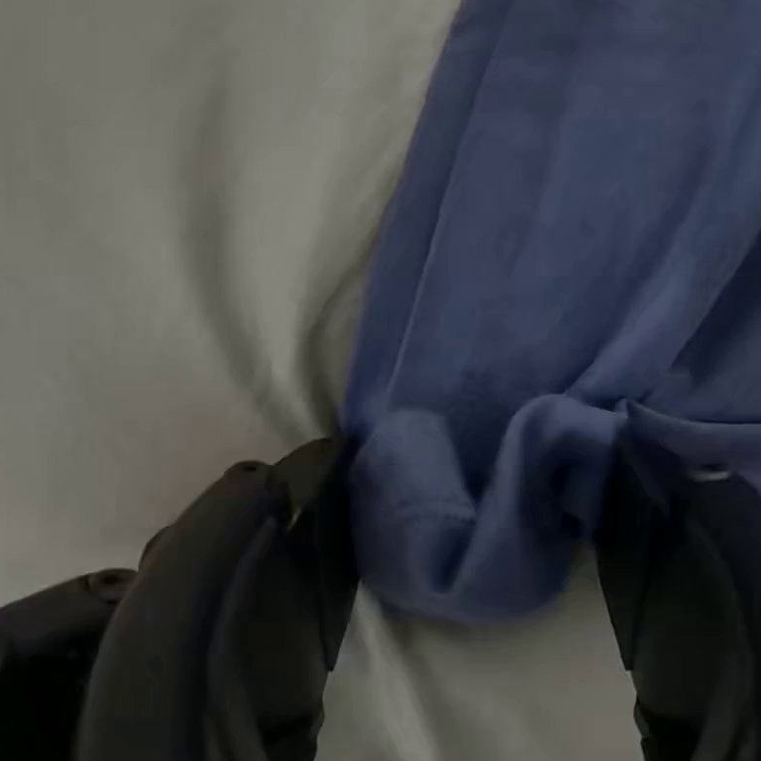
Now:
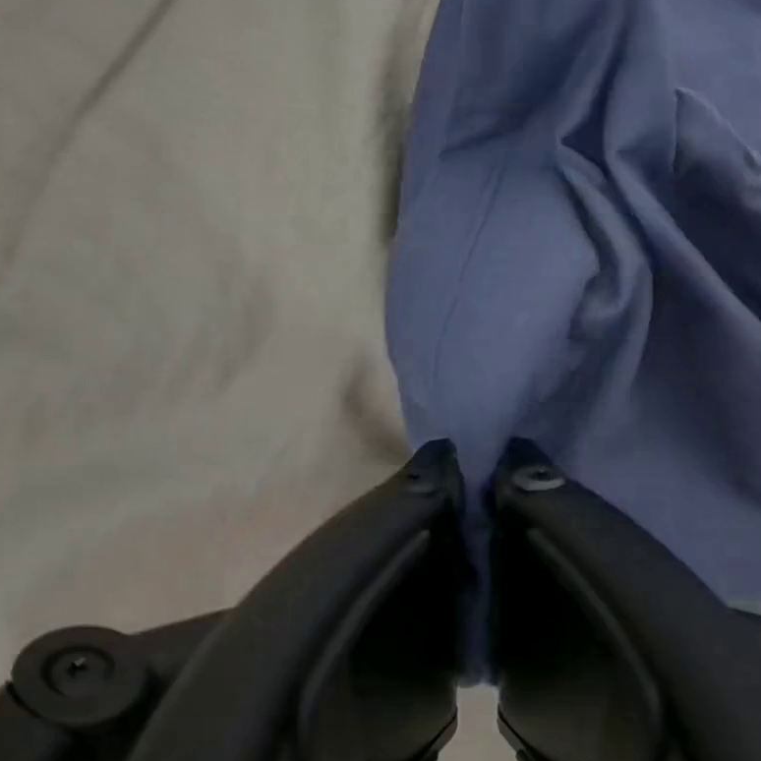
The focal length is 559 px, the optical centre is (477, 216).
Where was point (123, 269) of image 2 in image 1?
out of view
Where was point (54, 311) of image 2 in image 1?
out of view
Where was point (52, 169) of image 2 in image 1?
out of view
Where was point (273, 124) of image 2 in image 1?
out of view
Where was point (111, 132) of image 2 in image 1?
out of view
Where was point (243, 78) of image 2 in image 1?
out of view
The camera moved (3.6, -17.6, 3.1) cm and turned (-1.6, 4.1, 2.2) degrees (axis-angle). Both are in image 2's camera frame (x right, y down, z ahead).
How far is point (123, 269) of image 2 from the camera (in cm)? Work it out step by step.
In image 1: out of view, so can't triangulate
Depth: about 12.7 cm
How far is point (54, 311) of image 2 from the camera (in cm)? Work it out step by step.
In image 1: out of view, so can't triangulate
Depth: about 11.8 cm
